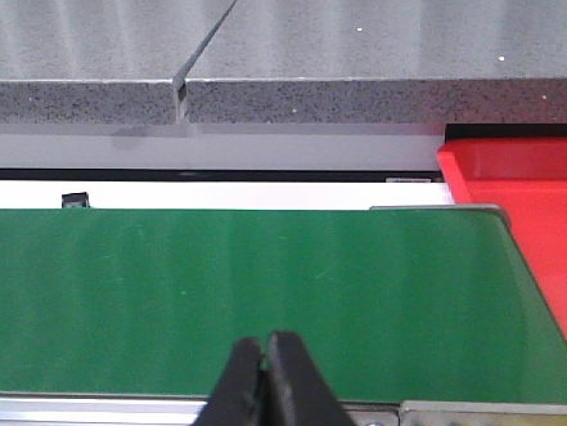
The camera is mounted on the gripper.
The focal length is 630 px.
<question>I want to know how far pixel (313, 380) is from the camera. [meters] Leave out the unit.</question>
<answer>0.094</answer>
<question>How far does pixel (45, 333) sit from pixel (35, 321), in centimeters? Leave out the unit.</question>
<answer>1.1</answer>
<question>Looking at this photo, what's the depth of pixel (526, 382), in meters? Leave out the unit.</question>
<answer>0.250</answer>
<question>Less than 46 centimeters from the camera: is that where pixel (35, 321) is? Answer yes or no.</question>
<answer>yes</answer>
